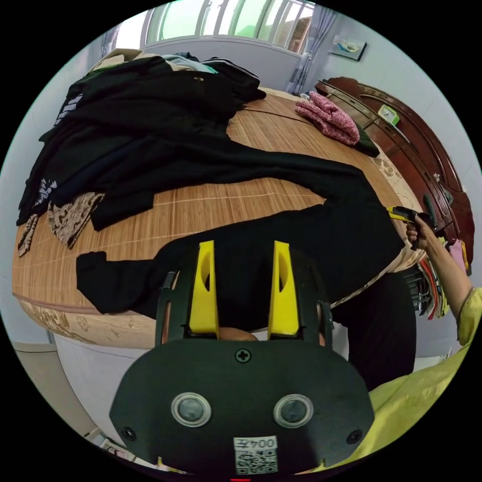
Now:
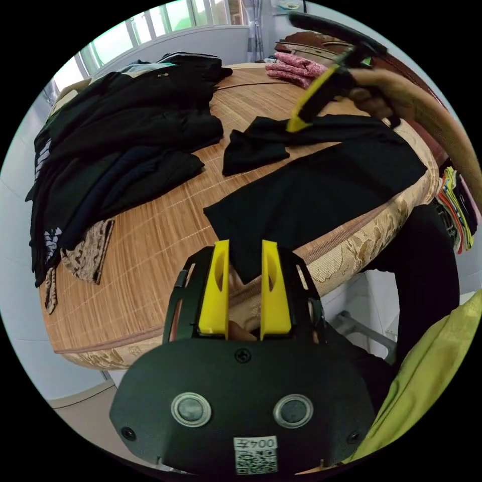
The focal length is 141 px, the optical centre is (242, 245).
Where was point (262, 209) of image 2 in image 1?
[232, 234]
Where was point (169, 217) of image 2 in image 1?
[150, 213]
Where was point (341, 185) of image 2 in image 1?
[316, 233]
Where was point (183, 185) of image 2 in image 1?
[173, 189]
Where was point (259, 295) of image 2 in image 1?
hidden
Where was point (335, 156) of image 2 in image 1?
[322, 205]
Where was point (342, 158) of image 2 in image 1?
[328, 208]
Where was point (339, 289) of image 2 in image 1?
hidden
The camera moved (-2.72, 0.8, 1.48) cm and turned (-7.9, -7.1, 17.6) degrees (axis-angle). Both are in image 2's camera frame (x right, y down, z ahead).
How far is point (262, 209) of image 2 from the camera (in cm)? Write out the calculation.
Same point in image 1: (232, 234)
Lens distortion: small
Corrected for the turn = (232, 234) rotated by (7.9, 7.1, -17.6) degrees = (243, 215)
Parallax in x = 243 − 262 = -19 px
Pixels from centre = 243 − 242 = 1 px
Depth = (focal length × move right − pixels from centre × move ahead) ÷ parallax = (141 × (-2.72) − 1 × 1.48) ÷ (-19) = (-383.52 − 1.48) ÷ (-19) = -385 ÷ (-19) = 20.3 cm
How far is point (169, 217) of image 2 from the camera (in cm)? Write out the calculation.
Same point in image 1: (150, 213)
Lens distortion: too large to triangulate
Estimated depth ≈ 21.1 cm
